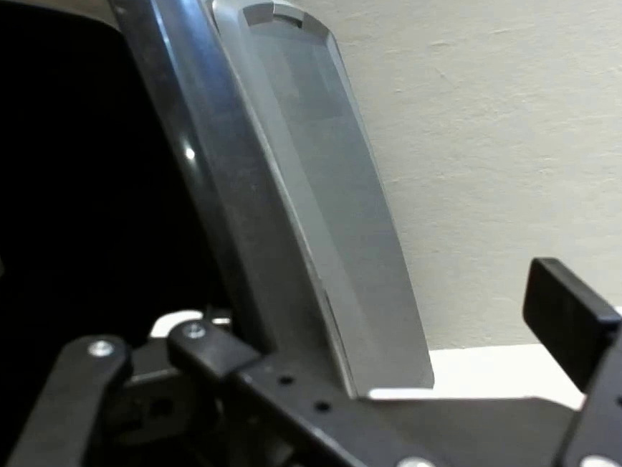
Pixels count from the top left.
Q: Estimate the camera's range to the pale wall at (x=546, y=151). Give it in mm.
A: Depth: 618mm.
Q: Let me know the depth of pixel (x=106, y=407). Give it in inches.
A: I'd say 3.6in.
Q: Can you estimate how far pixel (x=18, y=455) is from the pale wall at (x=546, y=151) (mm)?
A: About 638mm, straight-line.
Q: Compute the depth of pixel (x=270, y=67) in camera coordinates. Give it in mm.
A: The camera is 469mm from pixel (x=270, y=67).
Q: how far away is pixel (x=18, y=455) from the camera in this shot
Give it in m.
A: Maybe 0.078m.
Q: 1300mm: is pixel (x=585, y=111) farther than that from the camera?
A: no
